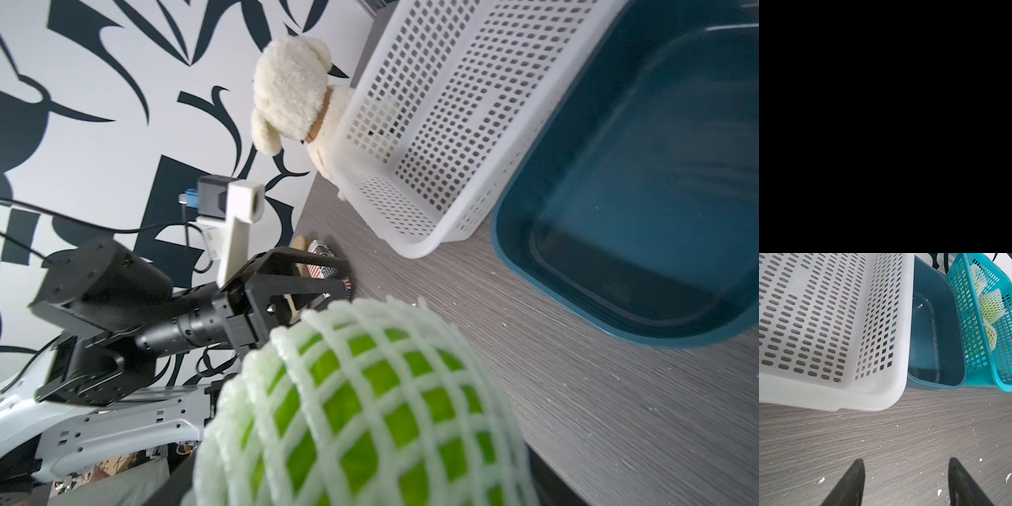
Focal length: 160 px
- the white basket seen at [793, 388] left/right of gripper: left
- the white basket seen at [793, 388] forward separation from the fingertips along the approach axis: 36 millimeters
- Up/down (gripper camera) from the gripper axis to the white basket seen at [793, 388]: up
